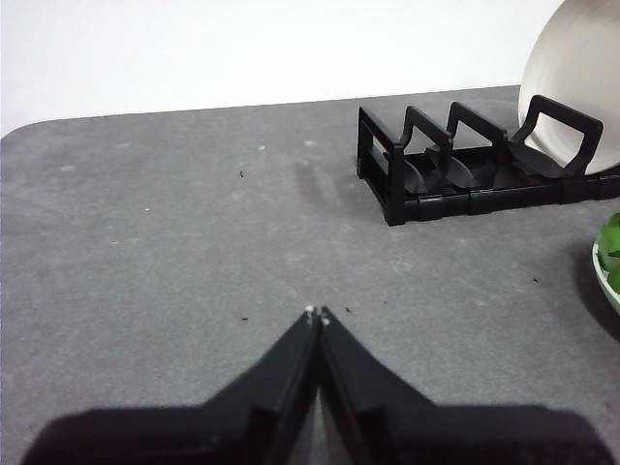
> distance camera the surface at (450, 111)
48.4 centimetres
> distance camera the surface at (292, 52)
72.6 centimetres
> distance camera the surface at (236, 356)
28.4 centimetres
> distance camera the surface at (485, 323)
30.2 centimetres
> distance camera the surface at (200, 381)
26.8 centimetres
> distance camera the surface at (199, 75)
71.4 centimetres
